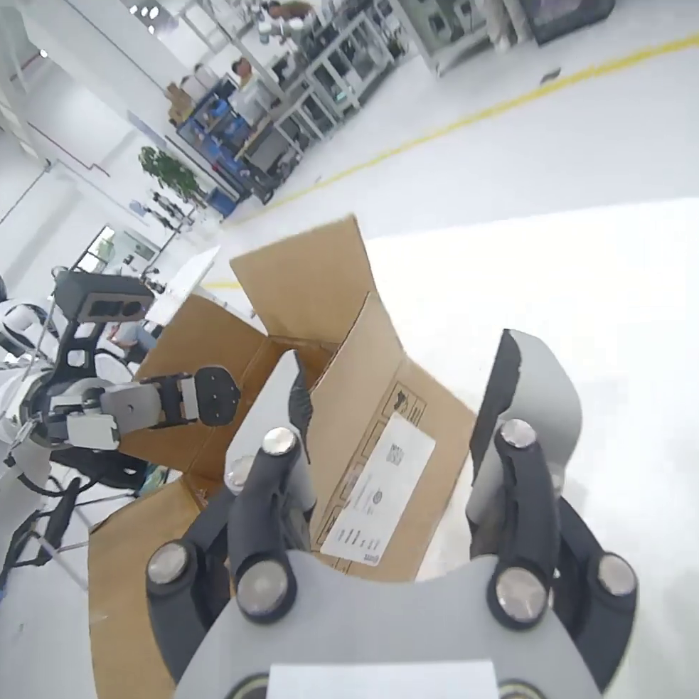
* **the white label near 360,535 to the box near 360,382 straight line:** 12.8 cm.
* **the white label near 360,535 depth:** 27.0 cm.
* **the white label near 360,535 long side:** 11.6 cm.
